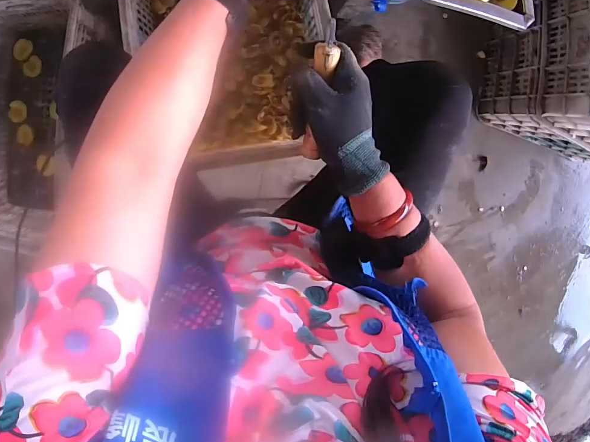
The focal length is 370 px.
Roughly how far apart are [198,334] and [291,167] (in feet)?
2.351

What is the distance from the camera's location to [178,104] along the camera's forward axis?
0.913 ft

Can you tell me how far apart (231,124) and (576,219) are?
114.1 cm

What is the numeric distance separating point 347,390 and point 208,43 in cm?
29.7

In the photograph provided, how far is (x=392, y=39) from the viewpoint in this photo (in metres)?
0.824

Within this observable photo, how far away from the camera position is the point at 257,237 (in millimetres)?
412

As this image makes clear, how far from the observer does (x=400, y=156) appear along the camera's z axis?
0.483 metres

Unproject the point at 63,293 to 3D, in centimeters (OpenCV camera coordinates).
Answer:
(-12.7, 4.4, 17.6)

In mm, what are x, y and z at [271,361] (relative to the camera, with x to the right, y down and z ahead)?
(-14, 101, 254)

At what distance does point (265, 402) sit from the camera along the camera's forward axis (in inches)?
8.44

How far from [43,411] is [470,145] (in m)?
1.028

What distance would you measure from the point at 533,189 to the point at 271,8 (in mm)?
910

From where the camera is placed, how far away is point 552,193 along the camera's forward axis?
97.5 centimetres

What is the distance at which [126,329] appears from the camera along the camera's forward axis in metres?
0.193

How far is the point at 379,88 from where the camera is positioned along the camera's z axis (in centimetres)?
51.0

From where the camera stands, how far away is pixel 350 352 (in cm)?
27.7

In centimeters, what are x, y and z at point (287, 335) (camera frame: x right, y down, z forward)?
(-0.5, 9.0, 28.2)
